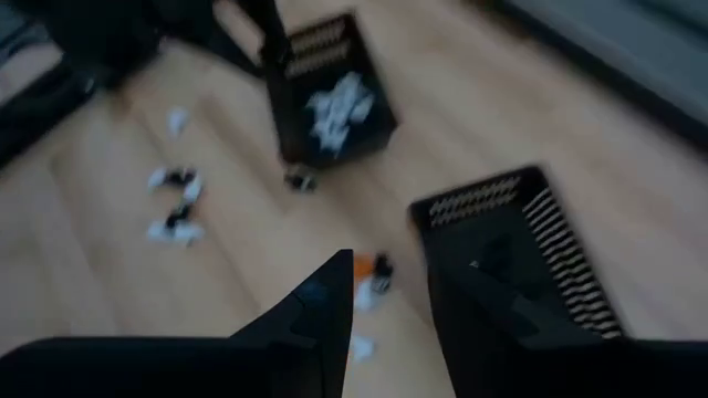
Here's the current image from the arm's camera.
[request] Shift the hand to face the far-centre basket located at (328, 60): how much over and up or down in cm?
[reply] 4.2 centimetres to the left, 6.0 centimetres up
